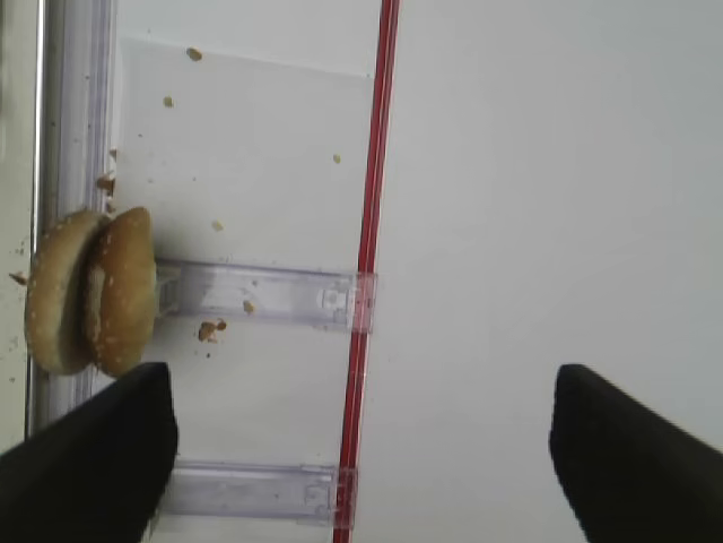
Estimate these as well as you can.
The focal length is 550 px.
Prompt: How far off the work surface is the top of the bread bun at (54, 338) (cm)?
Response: It reaches 9.3 cm.

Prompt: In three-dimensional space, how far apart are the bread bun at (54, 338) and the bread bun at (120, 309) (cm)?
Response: Roughly 2.9 cm in a straight line.

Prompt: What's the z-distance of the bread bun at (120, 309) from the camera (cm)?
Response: Maybe 25.1 cm.

